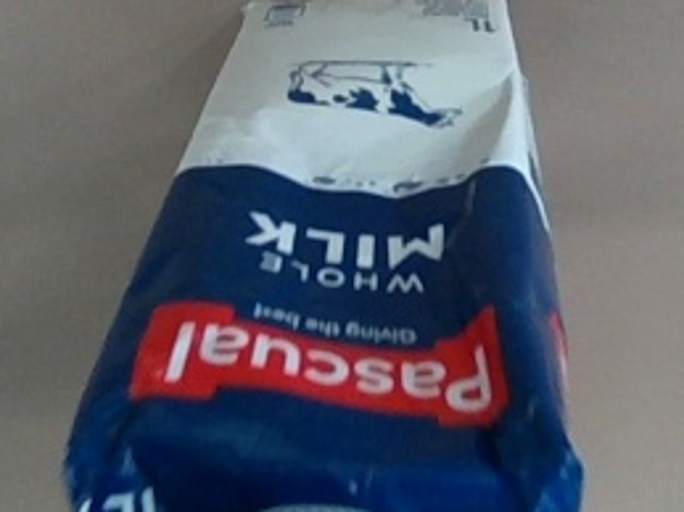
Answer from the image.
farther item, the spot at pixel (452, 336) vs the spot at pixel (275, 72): spot at pixel (275, 72)
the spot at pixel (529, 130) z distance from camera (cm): 23
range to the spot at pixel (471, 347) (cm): 16
